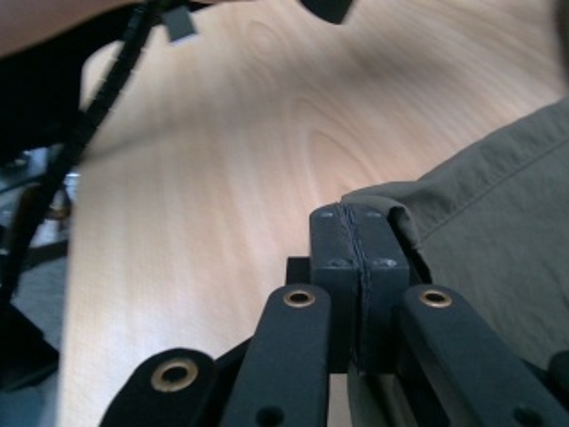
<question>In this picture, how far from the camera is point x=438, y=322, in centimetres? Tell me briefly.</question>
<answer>About 6 centimeters from the camera.</answer>
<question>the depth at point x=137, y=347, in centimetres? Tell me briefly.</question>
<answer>Estimated at 15 centimeters.</answer>
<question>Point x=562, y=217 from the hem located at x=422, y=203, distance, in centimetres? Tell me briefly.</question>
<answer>Roughly 5 centimeters.</answer>
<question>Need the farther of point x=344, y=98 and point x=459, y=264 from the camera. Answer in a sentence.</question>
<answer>Point x=344, y=98 is deeper.</answer>
